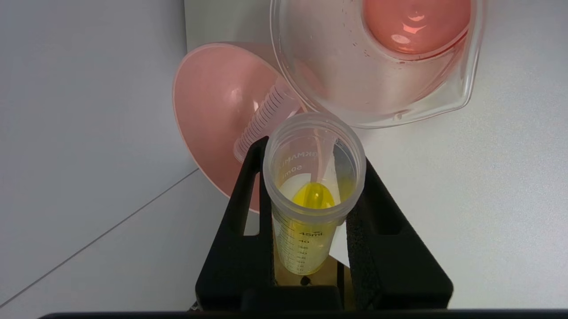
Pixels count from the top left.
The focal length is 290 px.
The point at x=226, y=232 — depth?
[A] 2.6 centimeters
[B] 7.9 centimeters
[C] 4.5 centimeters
B
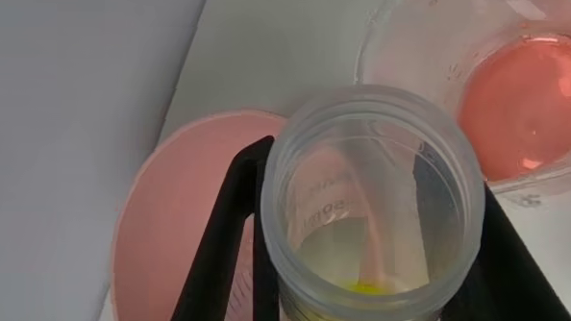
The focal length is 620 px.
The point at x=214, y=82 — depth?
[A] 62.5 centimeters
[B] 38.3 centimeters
B
